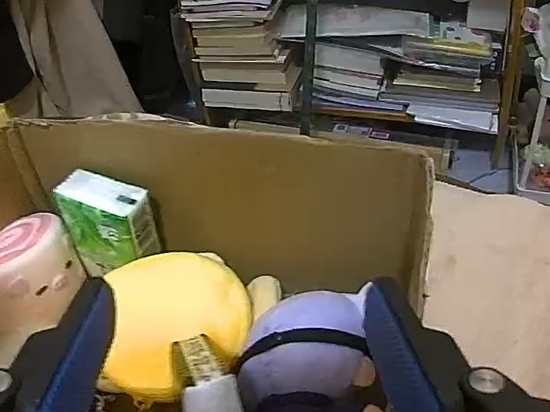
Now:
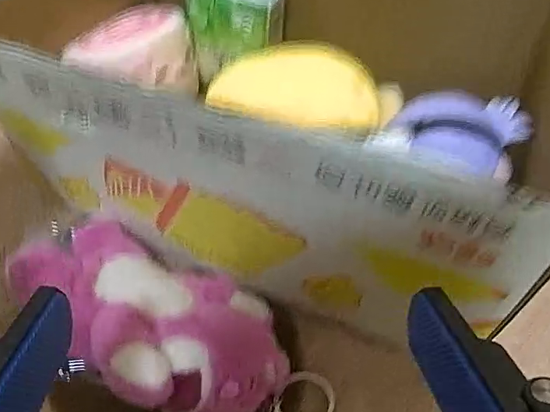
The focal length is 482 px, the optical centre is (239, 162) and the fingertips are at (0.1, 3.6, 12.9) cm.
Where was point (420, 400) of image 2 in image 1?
out of view
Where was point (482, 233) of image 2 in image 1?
out of view
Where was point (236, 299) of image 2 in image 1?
out of view
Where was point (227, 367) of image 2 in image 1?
out of view
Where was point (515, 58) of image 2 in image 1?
[390, 229]
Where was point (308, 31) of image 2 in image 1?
[182, 227]
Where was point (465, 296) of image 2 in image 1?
out of view
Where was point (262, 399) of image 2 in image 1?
out of view
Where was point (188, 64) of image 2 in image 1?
[72, 270]
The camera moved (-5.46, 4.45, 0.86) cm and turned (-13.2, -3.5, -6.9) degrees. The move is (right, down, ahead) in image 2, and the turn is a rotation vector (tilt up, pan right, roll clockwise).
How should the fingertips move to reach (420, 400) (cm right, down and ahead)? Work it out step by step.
Match in image 1: out of view, so can't triangulate
Estimated depth ~ 17.2 cm
Right of the camera ~ 7.5 cm
Down from the camera ~ 9.9 cm
Offset = (right, down, depth) - fingertips = (7.5, 9.9, 17.2) - (0.1, 3.6, 12.9) = (7.4, 6.3, 4.3) cm
Between the fingers? no
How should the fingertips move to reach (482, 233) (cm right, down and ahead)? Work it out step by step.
Match in image 1: out of view, so can't triangulate
Estimated depth ~ 11.4 cm
Right of the camera ~ 6.4 cm
Down from the camera ~ 1.8 cm
Offset = (right, down, depth) - fingertips = (6.4, 1.8, 11.4) - (0.1, 3.6, 12.9) = (6.3, -1.8, -1.5) cm
Between the fingers? no
